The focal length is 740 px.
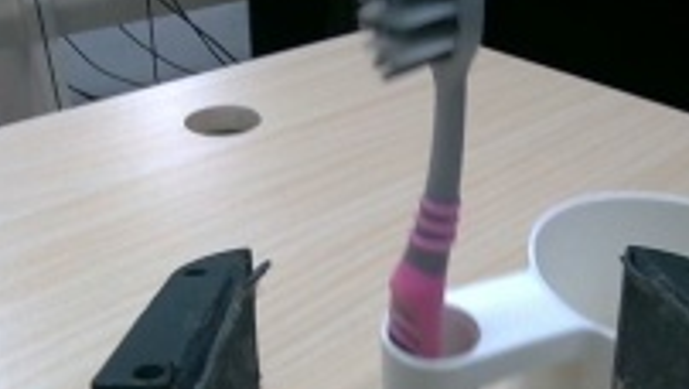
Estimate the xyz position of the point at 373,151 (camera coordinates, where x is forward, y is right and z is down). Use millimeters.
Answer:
(457, 18, -26)

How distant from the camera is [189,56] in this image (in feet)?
6.977

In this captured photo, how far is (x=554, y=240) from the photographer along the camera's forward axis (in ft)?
0.657

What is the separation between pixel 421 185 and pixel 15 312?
217 millimetres

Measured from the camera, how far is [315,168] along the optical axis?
1.434 feet

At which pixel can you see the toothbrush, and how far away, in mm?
(448,131), 130 mm

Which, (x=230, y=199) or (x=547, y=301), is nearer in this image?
(x=547, y=301)

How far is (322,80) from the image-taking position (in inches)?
22.24

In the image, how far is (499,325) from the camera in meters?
0.155

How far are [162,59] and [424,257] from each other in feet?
6.834

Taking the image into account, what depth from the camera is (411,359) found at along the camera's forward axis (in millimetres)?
146

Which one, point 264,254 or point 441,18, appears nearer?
point 441,18

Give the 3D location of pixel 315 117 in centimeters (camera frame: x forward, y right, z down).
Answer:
(50.1, -1.9, -5.1)

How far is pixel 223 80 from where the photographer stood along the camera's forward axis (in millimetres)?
561

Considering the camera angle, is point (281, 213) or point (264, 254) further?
point (281, 213)

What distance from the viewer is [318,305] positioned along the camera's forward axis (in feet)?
1.054

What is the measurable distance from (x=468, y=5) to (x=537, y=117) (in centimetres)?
40.4

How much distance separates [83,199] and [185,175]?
0.186ft
